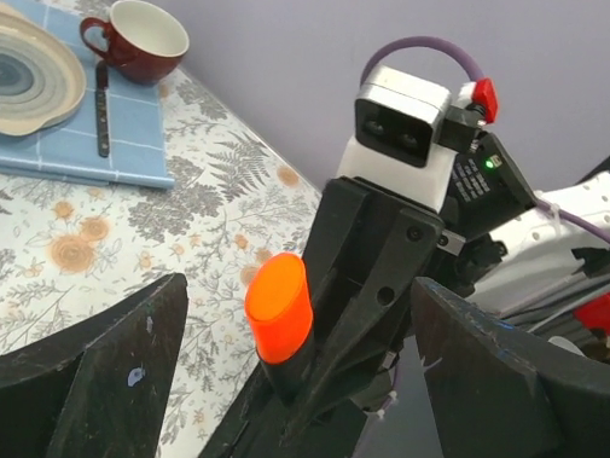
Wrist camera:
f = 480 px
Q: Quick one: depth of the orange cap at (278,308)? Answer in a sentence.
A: The orange cap at (278,308) lies at roughly 14.2 centimeters from the camera.
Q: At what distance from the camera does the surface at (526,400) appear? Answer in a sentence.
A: The camera is separated from the surface at (526,400) by 7.5 centimeters.
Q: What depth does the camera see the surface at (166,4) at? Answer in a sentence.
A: From where the picture was taken, the surface at (166,4) is about 76.8 centimeters away.
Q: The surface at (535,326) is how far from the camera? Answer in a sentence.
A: Along the camera's viewing axis, the surface at (535,326) is 77.4 centimeters out.
